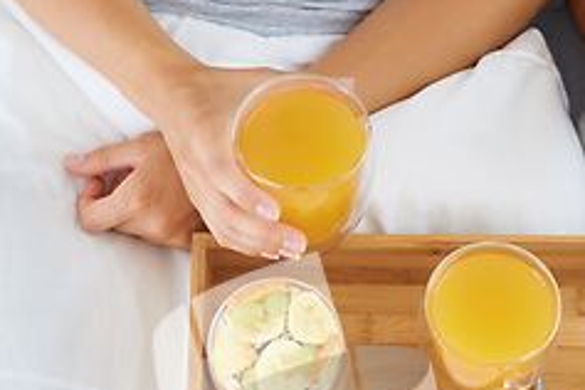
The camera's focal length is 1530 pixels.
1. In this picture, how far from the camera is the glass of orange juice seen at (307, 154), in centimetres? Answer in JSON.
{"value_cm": 90.9}
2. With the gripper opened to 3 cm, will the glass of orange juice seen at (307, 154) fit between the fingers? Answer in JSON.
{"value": false}
